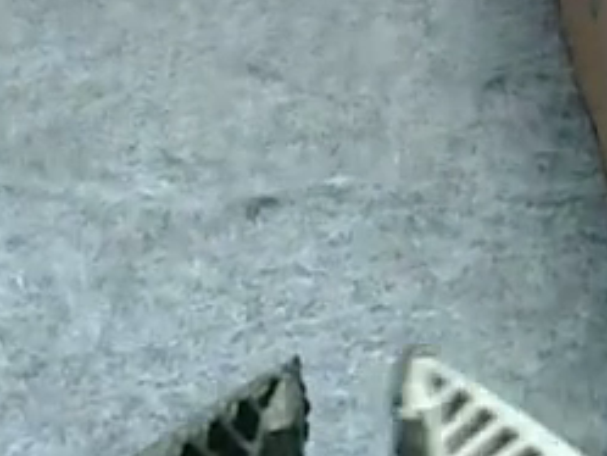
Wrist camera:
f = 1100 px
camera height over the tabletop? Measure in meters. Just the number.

0.195

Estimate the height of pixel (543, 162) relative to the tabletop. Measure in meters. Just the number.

0.000

